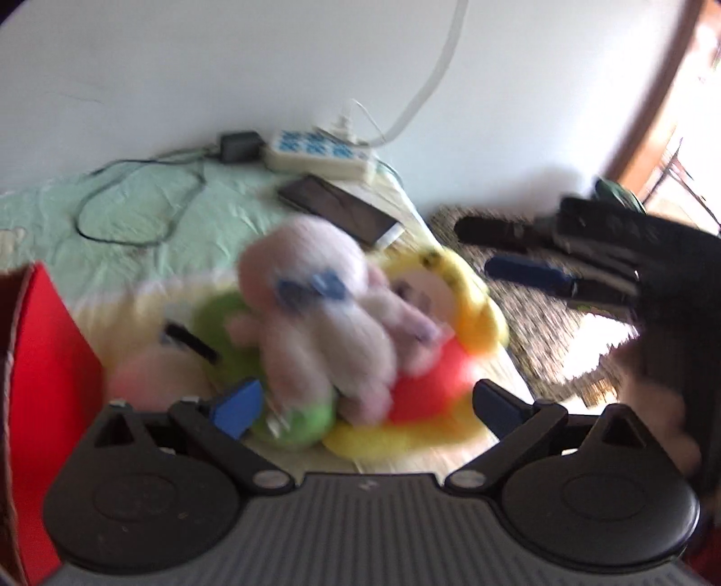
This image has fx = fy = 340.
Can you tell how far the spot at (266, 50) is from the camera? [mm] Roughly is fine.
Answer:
378 mm
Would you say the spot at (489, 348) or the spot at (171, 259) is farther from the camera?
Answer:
the spot at (171, 259)
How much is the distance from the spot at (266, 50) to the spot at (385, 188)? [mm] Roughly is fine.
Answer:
290 mm
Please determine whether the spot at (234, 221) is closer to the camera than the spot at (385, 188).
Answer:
yes
